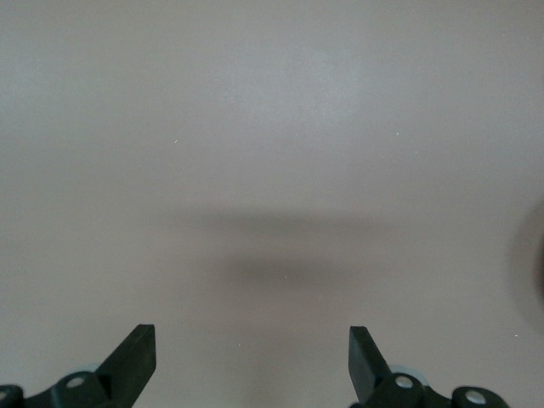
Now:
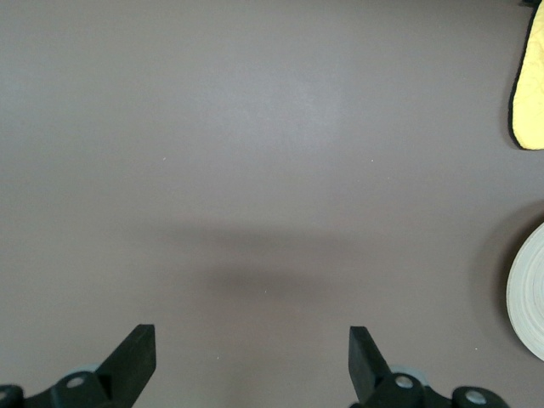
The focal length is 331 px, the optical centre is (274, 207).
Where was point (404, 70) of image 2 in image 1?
[432, 30]
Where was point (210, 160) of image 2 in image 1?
[223, 140]
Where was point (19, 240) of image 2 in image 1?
[39, 230]
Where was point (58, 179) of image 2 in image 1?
[71, 168]
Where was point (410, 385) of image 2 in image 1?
on the gripper
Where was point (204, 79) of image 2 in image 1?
[213, 54]
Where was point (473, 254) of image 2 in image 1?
[512, 232]
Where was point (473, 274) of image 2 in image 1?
[513, 255]
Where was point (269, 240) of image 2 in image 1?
[287, 224]
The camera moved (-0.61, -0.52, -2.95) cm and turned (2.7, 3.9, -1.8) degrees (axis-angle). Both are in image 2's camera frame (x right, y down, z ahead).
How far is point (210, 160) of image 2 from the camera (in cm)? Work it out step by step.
Same point in image 1: (223, 140)
Lens distortion: small
Without the rotation = (223, 140) rotated by (-2.7, -3.9, 1.8) degrees = (202, 153)
Parallax in x = 202 - 210 = -8 px, too small to triangulate
Depth ≈ 53.7 cm
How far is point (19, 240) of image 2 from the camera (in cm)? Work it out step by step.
Same point in image 1: (39, 230)
Lens distortion: small
Without the rotation = (39, 230) rotated by (-2.7, -3.9, 1.8) degrees = (1, 239)
Parallax in x = 1 - 19 = -18 px
Pixels from centre = 1 - 274 = -273 px
Depth = (focal length × move right - pixels from centre × move ahead) / parallax = (331 × (-0.61) - (-273) × (-2.95)) / (-18) = (-201.91 - 805.35) / (-18) = -1007.26 / (-18) = 56.0 cm
